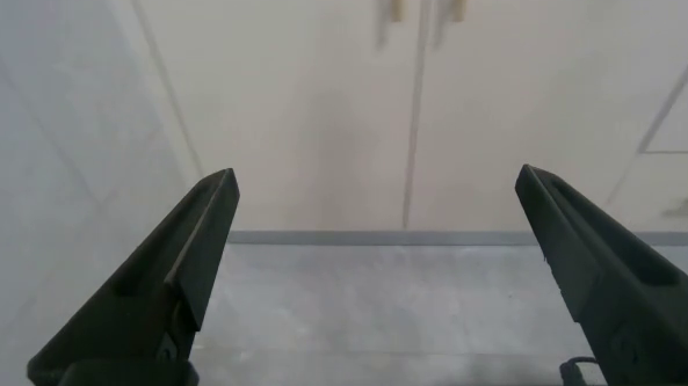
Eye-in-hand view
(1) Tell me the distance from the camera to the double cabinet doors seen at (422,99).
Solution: approx. 0.600 m
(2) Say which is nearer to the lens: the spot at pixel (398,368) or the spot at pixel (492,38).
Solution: the spot at pixel (492,38)
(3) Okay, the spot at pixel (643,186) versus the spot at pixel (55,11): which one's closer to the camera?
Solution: the spot at pixel (55,11)
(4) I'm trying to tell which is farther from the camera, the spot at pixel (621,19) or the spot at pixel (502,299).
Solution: the spot at pixel (502,299)
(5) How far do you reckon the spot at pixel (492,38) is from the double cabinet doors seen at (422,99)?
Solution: approx. 0.129 m
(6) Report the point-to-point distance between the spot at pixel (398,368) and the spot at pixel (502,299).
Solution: approx. 0.272 m
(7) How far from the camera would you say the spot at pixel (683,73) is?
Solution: approx. 0.562 m
